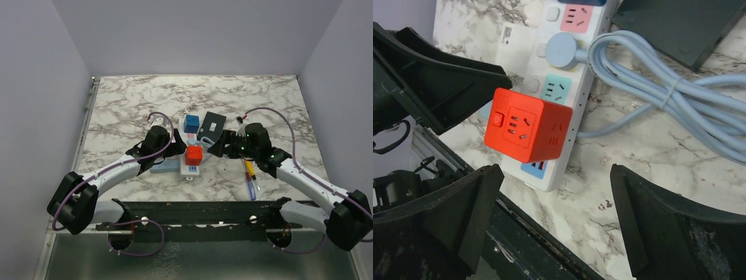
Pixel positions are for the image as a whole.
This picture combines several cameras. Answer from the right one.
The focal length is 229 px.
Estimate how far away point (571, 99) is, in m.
0.25
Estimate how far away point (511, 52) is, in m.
0.35
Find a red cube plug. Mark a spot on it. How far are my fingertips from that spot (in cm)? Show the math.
Where the fingertips would meet: pixel (552, 171), depth ≈ 14.9 cm
Red cube plug: pixel (527, 131), depth ≈ 20.2 cm
Forward = object depth − fingertip depth = 20.2 − 14.9 = 5.3 cm
Right of the fingertips ≈ -2.4 cm
Down from the fingertips ≈ -2.9 cm
Straight-line distance = √(forward² + right² + down²) = √(5.3² + (-2.4)² + (-2.9)²) = 6.5 cm
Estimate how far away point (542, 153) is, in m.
0.22
